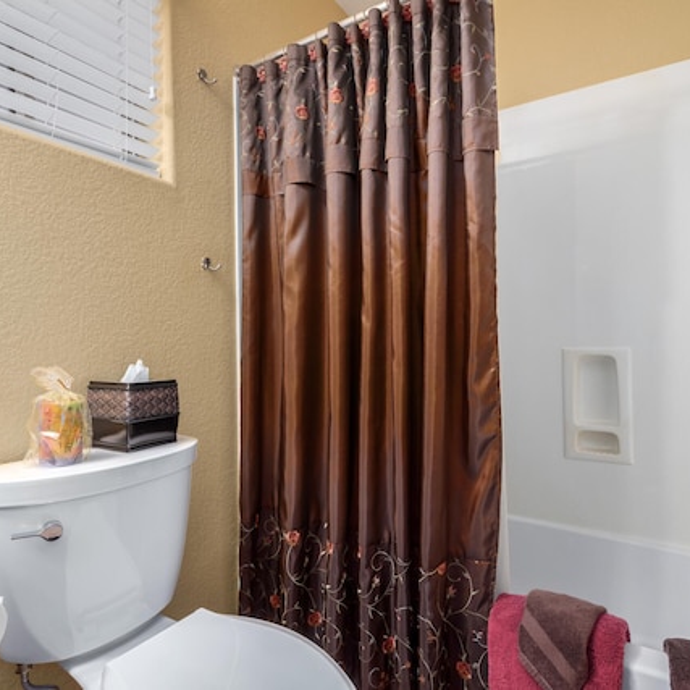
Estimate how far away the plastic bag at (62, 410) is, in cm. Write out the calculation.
Opposite edges: (59, 367), (53, 465)
Real size ~ 19.3 cm
Size in pixels = sqrt((59 - 53)**2 + (465 - 367)**2) = 98 px
Focal length ~ 490 px
Depth = focal length * real size / size in pixels = 490 * 19.3 / 98 = 96.5 cm
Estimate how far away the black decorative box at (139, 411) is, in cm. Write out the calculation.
Opposite edges: (88, 412), (180, 412)
Real size ~ 20.2 cm
Size in pixels = 180 - 88 = 92 px
Depth = focal length * real size / size in pixels = 490 * 20.2 / 92 = 107.6 cm
